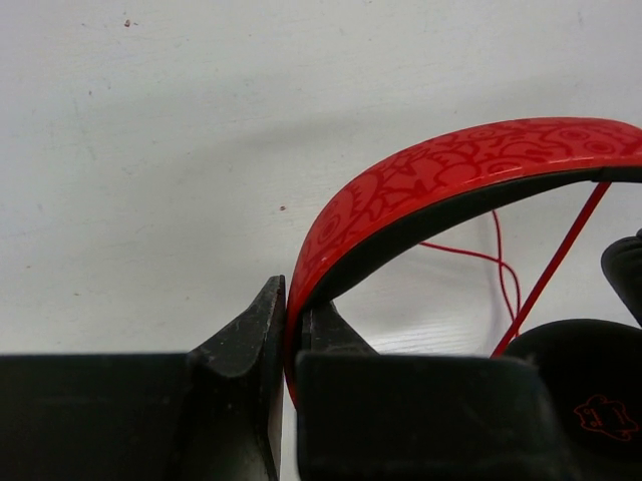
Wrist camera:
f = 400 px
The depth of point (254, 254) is 34.2 centimeters.
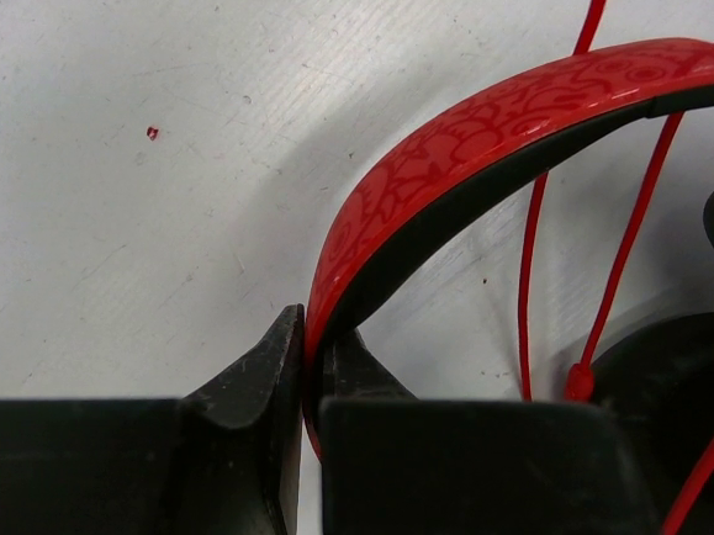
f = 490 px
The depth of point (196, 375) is 18.0 centimeters.
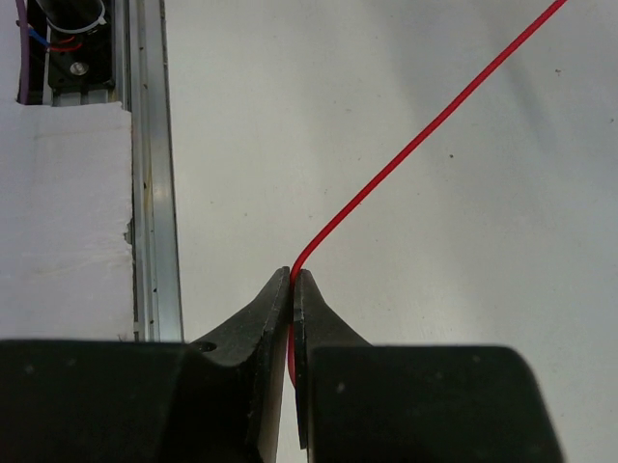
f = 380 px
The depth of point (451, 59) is 48.2 centimeters.
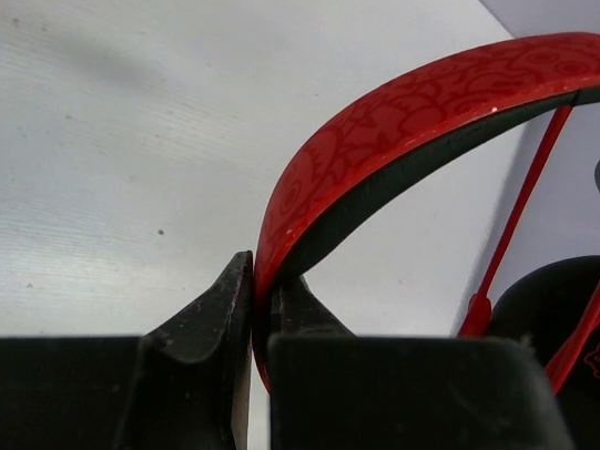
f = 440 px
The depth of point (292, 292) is 10.5 centimeters.
